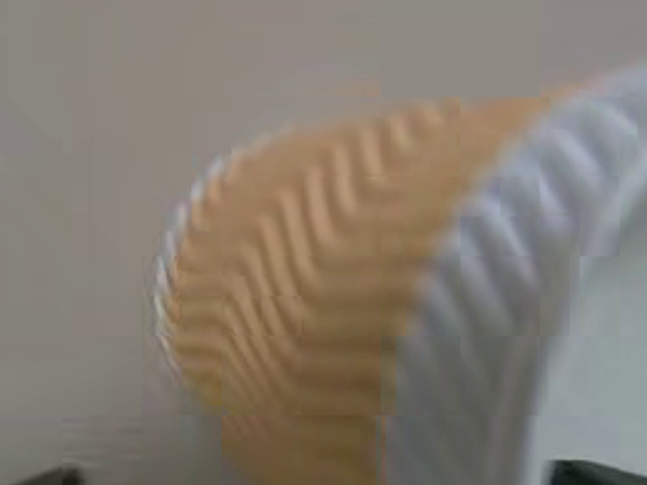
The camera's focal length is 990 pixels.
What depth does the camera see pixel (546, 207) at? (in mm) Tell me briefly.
Around 90 millimetres.

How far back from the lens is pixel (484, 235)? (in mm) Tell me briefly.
Roughly 91 millimetres from the viewpoint.

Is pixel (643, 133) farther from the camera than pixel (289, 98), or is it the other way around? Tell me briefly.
Pixel (289, 98) is the more distant one.

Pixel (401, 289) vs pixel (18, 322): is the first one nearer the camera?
Yes

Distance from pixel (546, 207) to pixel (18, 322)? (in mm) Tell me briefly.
approx 82 millimetres

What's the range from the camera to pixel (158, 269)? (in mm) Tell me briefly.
Depth: 150 millimetres.

